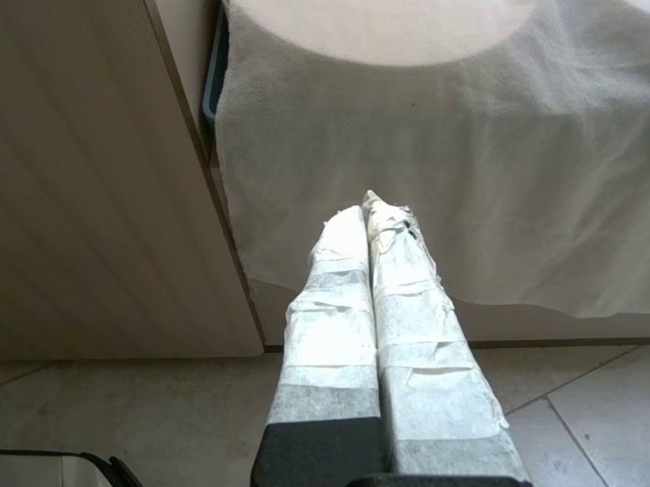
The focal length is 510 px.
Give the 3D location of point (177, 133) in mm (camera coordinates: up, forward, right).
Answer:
(74, 343, -98)

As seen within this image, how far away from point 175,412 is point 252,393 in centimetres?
10.8

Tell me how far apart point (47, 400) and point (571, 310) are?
27.43 inches

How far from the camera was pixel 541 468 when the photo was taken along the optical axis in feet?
2.154

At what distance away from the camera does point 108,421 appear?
2.304 ft

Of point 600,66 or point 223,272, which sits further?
point 223,272

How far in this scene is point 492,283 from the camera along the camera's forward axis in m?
0.524

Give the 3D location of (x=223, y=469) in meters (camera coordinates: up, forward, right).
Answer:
(-0.294, 0.663, -0.131)

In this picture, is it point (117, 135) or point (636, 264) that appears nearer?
point (117, 135)

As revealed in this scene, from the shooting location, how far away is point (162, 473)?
66.4cm

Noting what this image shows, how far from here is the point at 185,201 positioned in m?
0.402

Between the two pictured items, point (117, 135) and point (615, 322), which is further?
point (615, 322)

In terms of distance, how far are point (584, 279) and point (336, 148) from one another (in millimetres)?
313

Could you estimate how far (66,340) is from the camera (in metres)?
0.639

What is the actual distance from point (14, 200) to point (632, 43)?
47.8 centimetres

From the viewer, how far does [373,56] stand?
336 millimetres

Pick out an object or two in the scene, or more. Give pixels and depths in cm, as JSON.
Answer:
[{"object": "floor tiles", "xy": [609, 443], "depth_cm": 67.0}, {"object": "white cloth", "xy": [488, 157], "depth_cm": 37.8}]

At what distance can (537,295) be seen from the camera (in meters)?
0.551
